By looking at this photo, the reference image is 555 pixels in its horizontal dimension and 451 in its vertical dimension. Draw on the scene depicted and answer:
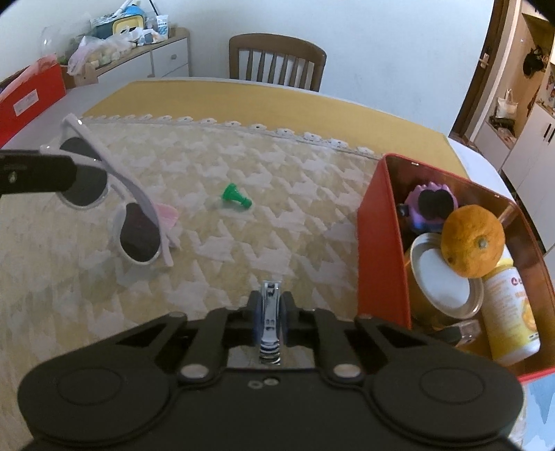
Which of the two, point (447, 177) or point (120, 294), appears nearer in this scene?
point (120, 294)

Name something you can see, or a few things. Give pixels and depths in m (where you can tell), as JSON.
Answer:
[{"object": "purple toy", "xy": [430, 205], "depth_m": 0.176}, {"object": "round tin", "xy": [441, 281], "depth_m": 0.157}, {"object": "sunglasses", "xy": [139, 222]}, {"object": "red box", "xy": [382, 243], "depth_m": 0.155}, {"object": "yellow-labelled bottle", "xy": [510, 312]}, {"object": "silver nail clipper", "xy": [270, 323]}]

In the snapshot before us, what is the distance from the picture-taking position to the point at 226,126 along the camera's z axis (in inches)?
12.23

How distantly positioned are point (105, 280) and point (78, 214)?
0.093 meters

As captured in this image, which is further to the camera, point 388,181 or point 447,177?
point 447,177

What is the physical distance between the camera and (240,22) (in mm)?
796

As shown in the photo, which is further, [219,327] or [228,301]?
[228,301]

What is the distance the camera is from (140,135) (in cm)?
29.5

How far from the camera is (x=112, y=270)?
17.4cm

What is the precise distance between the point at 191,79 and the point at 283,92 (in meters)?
0.194

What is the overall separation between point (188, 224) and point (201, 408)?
7.06 inches

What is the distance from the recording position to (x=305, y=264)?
193 mm

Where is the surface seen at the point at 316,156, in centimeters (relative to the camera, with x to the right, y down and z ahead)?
(5.1, -9.2, 28.3)

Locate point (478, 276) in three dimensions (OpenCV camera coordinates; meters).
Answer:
(0.145, 0.028, 0.138)

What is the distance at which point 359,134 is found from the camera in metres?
0.329

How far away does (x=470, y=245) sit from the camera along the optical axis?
5.22 inches

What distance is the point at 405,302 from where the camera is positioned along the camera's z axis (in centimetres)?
10.8

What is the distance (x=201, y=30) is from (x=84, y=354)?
1.253m
